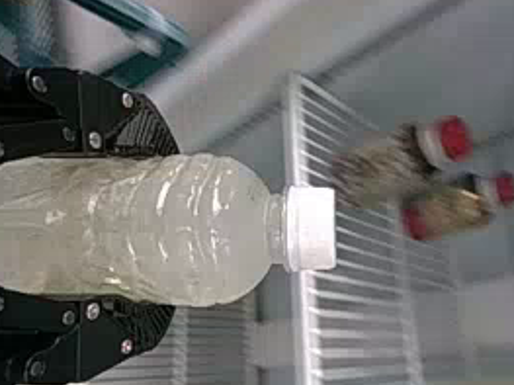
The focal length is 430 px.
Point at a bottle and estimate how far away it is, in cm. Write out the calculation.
Position in the image: (161, 229)
Edge pixels: (149, 159), (149, 299)
Span in pixels = 299 - 159 = 140 px
Physical span ≈ 4.9 cm
Depth = focal length × physical span / span in pixels = 430 × 4.9 / 140 = 15.1 cm
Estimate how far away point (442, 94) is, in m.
0.497
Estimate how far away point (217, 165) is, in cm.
15.3
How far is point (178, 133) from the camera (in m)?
0.527
